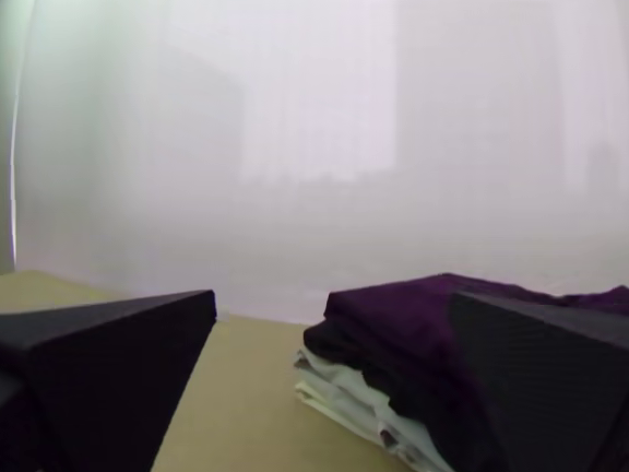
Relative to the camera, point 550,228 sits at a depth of 23.1 inches.
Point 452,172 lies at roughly 24.6 inches from the camera.
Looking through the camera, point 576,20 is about 20.0 inches away.
